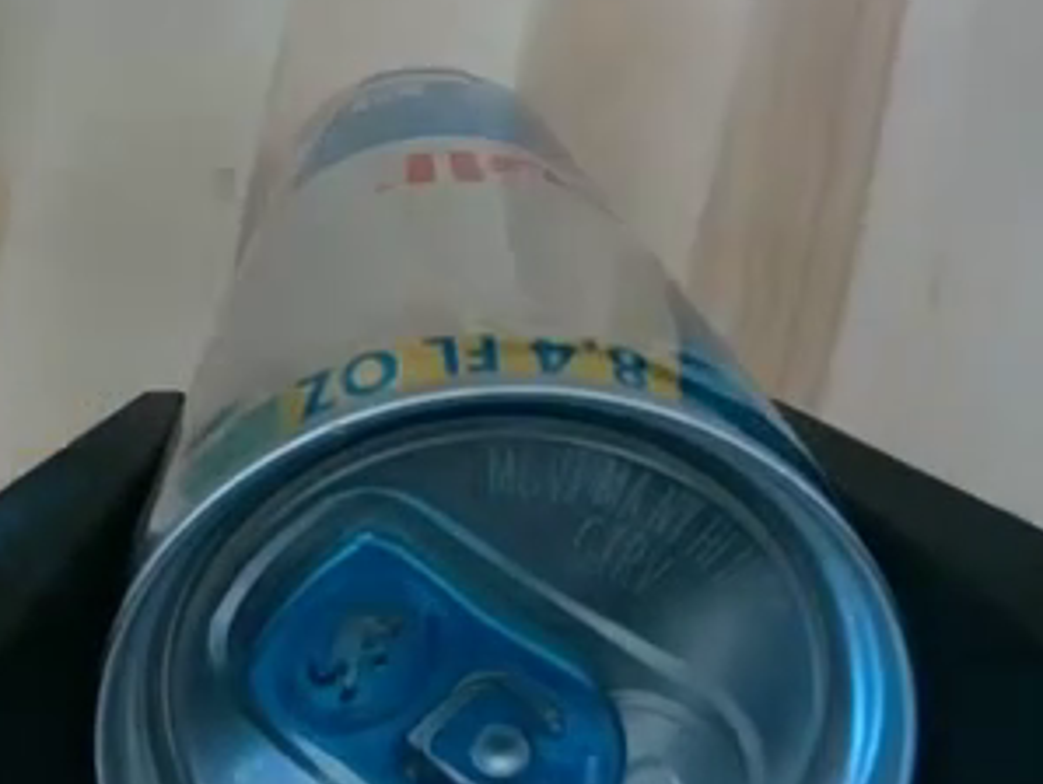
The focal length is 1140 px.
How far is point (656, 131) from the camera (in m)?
0.22
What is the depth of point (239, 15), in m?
0.21
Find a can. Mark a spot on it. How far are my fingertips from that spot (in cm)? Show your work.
Where the fingertips would meet: pixel (461, 448), depth ≈ 11.0 cm
Can: pixel (505, 628), depth ≈ 7.2 cm
Ahead = object depth − fingertip depth = 7.2 − 11.0 = -3.8 cm
Right of the fingertips ≈ -0.1 cm
Down from the fingertips ≈ 0.5 cm
Straight-line distance = √(ahead² + right² + down²) = √((-3.8)² + (-0.1)² + 0.5²) = 3.8 cm
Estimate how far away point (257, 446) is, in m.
0.07
